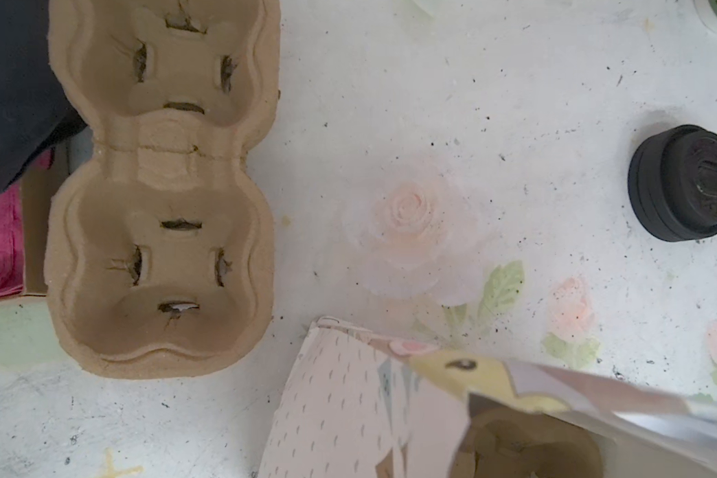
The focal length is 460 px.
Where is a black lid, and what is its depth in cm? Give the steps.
Position in the image: (686, 171)
Edges: (669, 130), (705, 237)
Size in the image = √((705 − 669)² + (237 − 130)²) = 113 px
Real size ≈ 8.6 cm
Depth = focal length × real size / size in the image = 460 × 8.6 / 113 = 35.0 cm
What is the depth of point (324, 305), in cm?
31.8
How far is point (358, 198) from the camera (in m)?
0.328
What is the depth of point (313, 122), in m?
0.322
